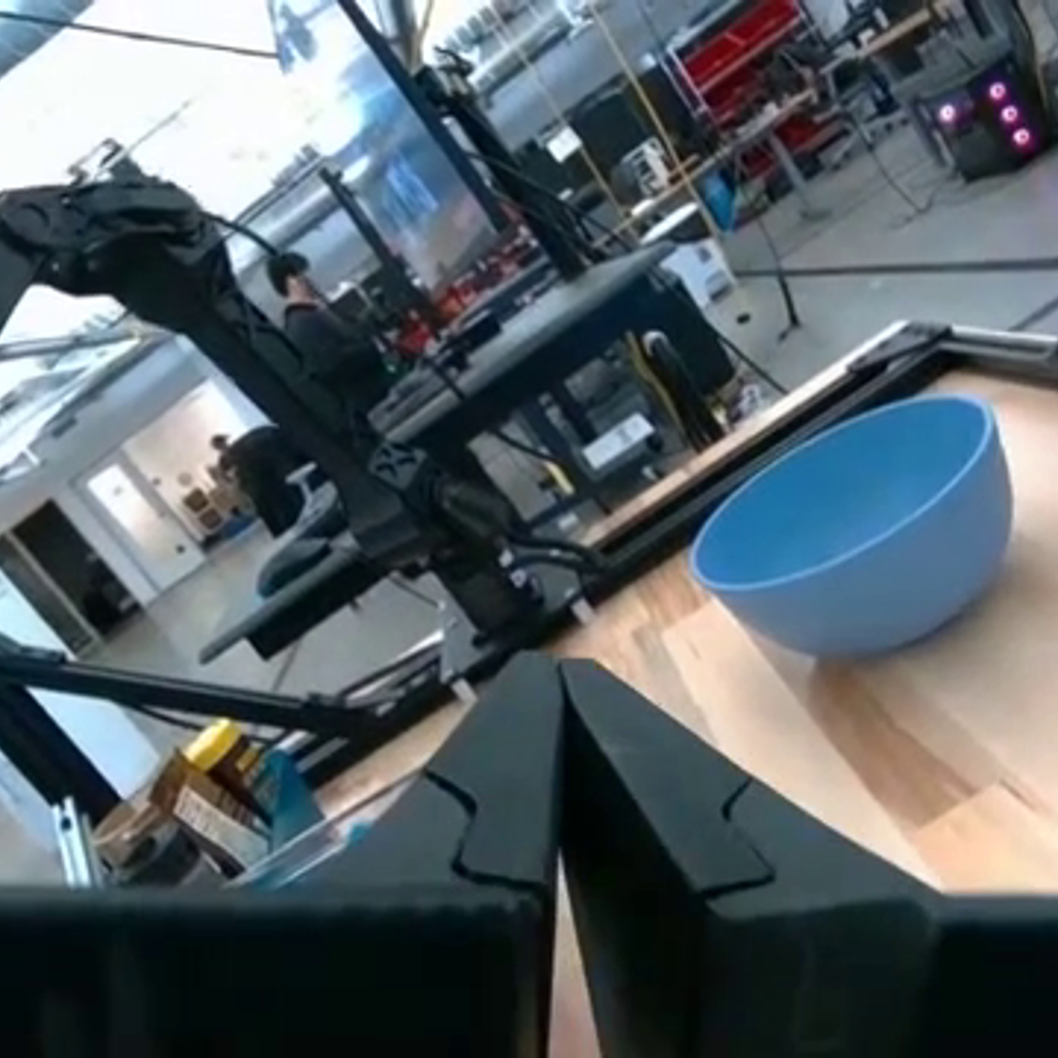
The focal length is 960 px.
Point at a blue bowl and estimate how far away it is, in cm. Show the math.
Pixel: (839, 574)
Endpoints: (729, 607), (1005, 469)
Size in pixels = √((1005 - 729)² + (607 - 469)²) = 309 px
Real size ≈ 12.5 cm
Distance from the camera = focal length × real size / size in pixels = 960 × 12.5 / 309 = 38.8 cm
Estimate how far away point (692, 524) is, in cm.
70.3
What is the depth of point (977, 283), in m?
3.451
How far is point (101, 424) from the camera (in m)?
4.232
